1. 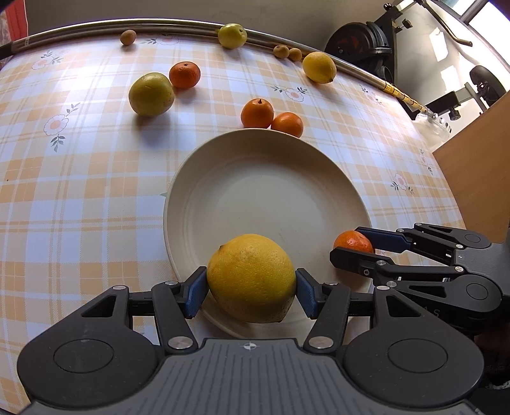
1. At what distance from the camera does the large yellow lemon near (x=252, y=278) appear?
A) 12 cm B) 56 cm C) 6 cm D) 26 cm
A)
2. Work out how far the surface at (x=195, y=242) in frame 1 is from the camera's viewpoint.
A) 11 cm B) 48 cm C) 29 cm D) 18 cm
D)
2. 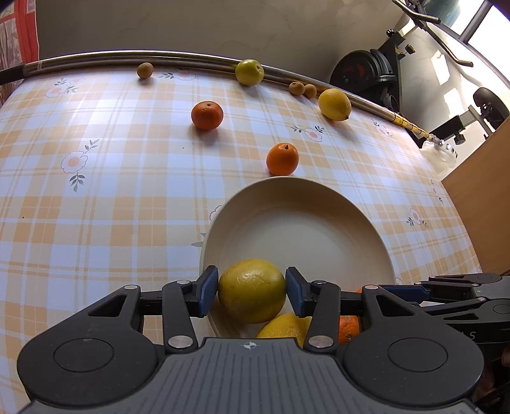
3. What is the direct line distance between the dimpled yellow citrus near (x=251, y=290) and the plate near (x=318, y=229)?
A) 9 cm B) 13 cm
B)
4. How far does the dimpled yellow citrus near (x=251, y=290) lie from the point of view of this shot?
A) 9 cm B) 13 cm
B)
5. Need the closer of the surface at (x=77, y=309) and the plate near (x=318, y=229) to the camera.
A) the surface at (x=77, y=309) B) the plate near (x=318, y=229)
A)
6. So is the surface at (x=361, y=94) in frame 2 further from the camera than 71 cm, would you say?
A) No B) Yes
B)
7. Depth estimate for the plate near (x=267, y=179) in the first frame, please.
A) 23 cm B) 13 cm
A)
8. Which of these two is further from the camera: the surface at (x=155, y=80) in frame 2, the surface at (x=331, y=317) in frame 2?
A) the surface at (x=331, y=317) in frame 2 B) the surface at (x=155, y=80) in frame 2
B)
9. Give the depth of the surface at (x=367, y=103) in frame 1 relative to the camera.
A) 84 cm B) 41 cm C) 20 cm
B)
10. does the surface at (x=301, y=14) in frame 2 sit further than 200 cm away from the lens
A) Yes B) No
B)
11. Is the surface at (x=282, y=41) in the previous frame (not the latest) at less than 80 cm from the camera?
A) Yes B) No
A)
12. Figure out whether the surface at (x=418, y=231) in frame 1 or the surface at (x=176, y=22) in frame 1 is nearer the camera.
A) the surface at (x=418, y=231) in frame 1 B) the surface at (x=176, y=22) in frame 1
A)
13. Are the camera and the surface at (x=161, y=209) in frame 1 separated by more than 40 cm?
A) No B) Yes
A)
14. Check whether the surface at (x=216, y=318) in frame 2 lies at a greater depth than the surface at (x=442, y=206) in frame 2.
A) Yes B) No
B)
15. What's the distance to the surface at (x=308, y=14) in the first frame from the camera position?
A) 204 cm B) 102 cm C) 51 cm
B)
